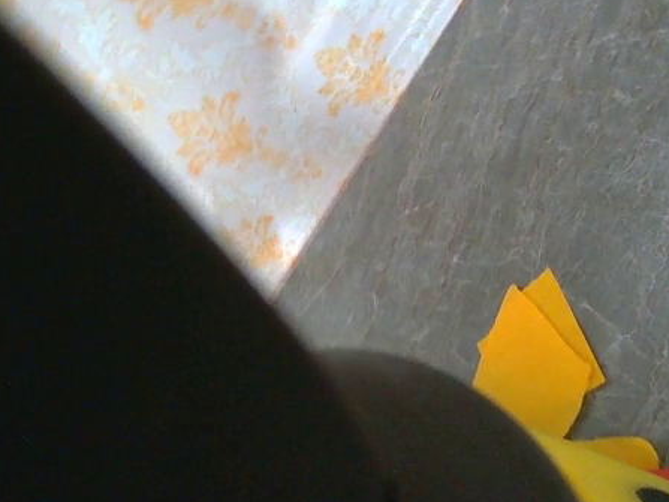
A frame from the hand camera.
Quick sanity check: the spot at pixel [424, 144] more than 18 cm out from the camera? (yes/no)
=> Yes.
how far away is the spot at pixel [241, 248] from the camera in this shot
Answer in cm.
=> 41.5 cm.
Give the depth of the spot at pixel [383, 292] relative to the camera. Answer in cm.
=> 34.0 cm.
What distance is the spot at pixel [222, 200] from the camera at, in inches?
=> 15.2 in.
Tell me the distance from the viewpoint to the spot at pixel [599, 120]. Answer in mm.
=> 247 mm.
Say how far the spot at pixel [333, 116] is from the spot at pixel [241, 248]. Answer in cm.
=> 11.5 cm.
